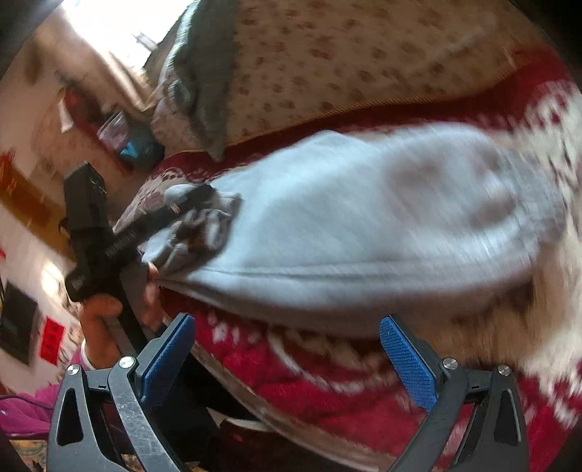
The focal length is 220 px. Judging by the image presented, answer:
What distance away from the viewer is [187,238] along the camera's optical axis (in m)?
0.271

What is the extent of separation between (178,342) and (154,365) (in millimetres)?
22

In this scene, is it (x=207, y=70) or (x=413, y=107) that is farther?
(x=207, y=70)

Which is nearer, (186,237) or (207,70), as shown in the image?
(186,237)

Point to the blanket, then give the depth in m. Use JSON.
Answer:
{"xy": [327, 392], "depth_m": 0.141}

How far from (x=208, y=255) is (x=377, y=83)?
0.430 metres

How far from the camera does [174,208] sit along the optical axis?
0.151 m

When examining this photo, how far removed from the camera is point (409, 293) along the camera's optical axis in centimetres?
11.4

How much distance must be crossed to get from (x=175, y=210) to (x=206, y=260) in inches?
4.96

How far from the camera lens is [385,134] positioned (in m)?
0.290

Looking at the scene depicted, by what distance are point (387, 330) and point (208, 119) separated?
70.4cm

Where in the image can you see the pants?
(363,225)

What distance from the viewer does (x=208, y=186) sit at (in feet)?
0.576

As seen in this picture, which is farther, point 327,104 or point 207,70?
point 207,70

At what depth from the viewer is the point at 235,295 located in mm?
210

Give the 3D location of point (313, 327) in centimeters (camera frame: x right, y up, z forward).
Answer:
(2.0, -6.2, 17.1)

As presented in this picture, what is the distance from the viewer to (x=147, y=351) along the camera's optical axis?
0.234 ft

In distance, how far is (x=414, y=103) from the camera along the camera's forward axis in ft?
0.977

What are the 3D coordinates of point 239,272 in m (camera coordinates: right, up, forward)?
(-0.048, -0.022, 0.216)
